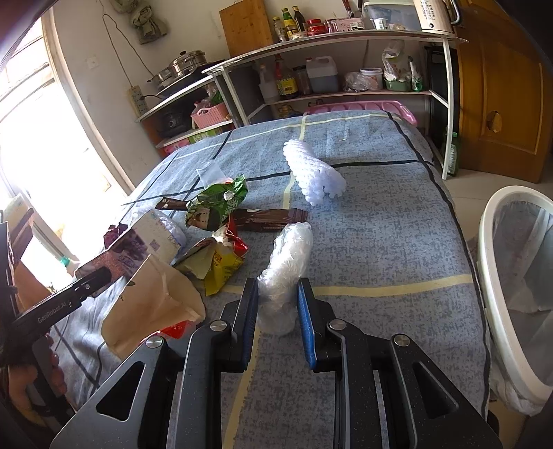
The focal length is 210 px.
Work out how far the surface at (245, 309) is from the camera's viewpoint. Reply in plain English.
Answer: It's 91 millimeters away.
Work out how far the surface at (278, 203) is from the camera's viewpoint. Reply in plain English.
Answer: It's 216 millimeters away.
Work out how far the surface at (413, 250) is from the camera's viewpoint. Reply in plain English.
Answer: It's 135 millimeters away.
Work out how far the surface at (97, 167) is from the camera's viewpoint. Reply in plain English.
Answer: It's 1035 millimeters away.
Work out how far the surface at (405, 298) is from the camera's viewpoint. Reply in plain English.
Answer: It's 116 millimeters away.
